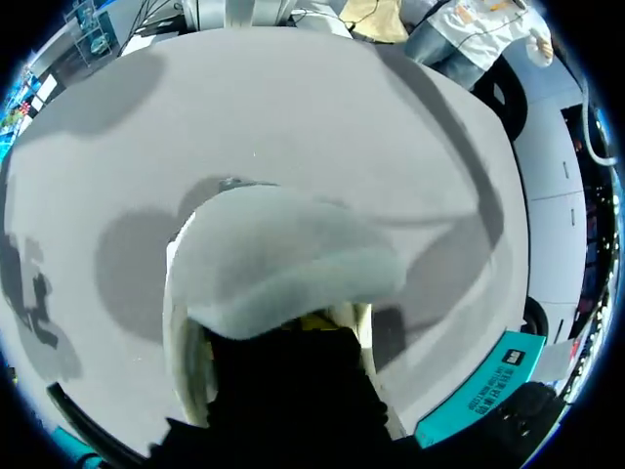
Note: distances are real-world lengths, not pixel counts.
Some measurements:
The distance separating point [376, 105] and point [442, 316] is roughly 268 millimeters.
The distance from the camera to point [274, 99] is 162 millimeters.
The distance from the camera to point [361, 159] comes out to 181 millimeters.
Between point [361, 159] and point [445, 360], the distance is 297 millimeters.
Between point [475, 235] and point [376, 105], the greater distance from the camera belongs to point [475, 235].
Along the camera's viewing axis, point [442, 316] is 204 millimeters out.
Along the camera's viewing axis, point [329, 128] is 175 millimeters out.
